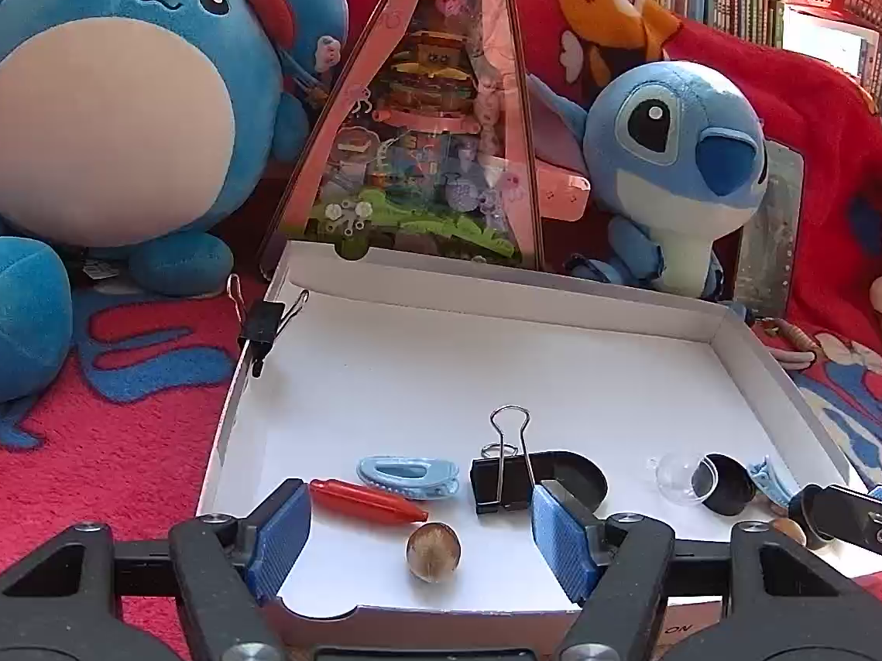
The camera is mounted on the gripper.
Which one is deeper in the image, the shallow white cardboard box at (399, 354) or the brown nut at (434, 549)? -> The shallow white cardboard box, by depth.
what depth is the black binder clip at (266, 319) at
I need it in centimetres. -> About 25.1 cm from the camera.
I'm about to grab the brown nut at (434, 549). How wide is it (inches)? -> It's about 0.7 in across.
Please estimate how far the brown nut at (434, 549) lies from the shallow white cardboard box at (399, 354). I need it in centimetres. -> I get 13.6 cm.
